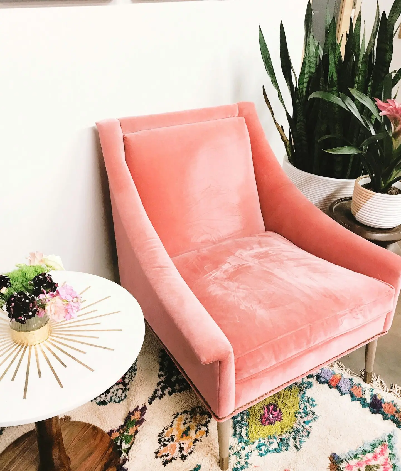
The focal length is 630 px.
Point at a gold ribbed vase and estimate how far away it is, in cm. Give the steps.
Position in the image: (30, 330)
Edges: (11, 335), (49, 326)
Size in the image = √((49 − 11)² + (335 − 326)²) = 39 px
Actual size ≈ 9.8 cm
Distance = focal length × actual size / size in the image = 630 × 9.8 / 39 = 158.3 cm
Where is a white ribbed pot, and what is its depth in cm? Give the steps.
Position in the image: (318, 185)
Edges: (282, 168), (350, 196)
Size in the image = √((350 − 282)² + (196 − 168)²) = 74 px
Actual size ≈ 30.2 cm
Distance = focal length × actual size / size in the image = 630 × 30.2 / 74 = 257.1 cm
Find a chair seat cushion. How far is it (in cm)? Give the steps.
Position in the image: (278, 298)
Edges: (186, 281), (385, 315)
Size in the image = √((385 − 186)² + (315 − 281)²) = 202 px
Actual size ≈ 61.2 cm
Distance = focal length × actual size / size in the image = 630 × 61.2 / 202 = 190.9 cm
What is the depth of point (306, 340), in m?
1.810
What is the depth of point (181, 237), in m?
2.131
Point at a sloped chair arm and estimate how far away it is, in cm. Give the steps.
Position in the image: (159, 257)
Edges: (96, 123), (209, 362)
Size in the image = √((209 − 96)² + (362 − 123)²) = 264 px
Actual size ≈ 76.8 cm
Distance = focal length × actual size / size in the image = 630 × 76.8 / 264 = 183.3 cm
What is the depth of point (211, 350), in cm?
159.7
